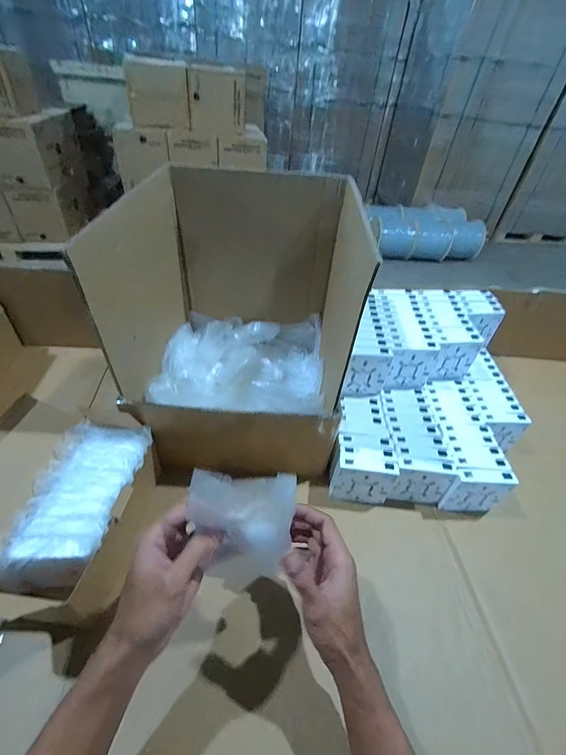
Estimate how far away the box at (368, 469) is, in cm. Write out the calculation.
Edges: (330, 469), (399, 469)
Real span ≈ 10.9 cm
Apparent span = 399 - 330 = 69 px
Focal length ≈ 340 px
Distance = focal length * real span / apparent span = 340 * 10.9 / 69 = 53.7 cm
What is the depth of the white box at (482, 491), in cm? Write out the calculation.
Edges: (437, 508), (517, 479)
Real span ≈ 12.9 cm
Apparent span = sqrt((517 - 437)^2 + (508 - 479)^2) = 85 px
Distance = focal length * real span / apparent span = 340 * 12.9 / 85 = 51.6 cm
